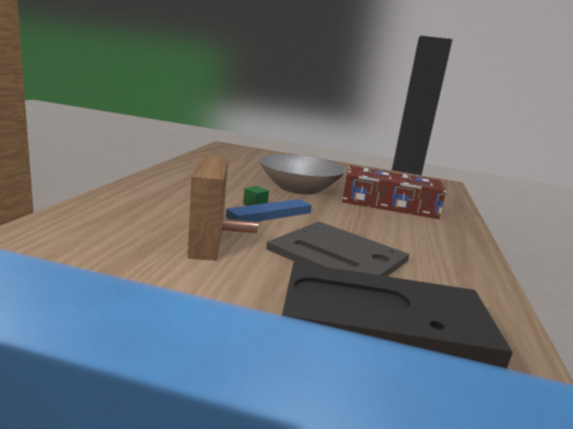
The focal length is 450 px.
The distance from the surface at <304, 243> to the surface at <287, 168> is 363mm.
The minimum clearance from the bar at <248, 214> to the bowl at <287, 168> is 47mm.
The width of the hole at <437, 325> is 14mm.
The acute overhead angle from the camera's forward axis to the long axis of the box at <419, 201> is 81°.
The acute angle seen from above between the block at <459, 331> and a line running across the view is 6°.
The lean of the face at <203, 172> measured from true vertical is 90°.
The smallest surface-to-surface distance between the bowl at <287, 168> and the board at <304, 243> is 135mm.
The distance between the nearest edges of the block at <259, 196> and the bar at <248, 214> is 14mm.
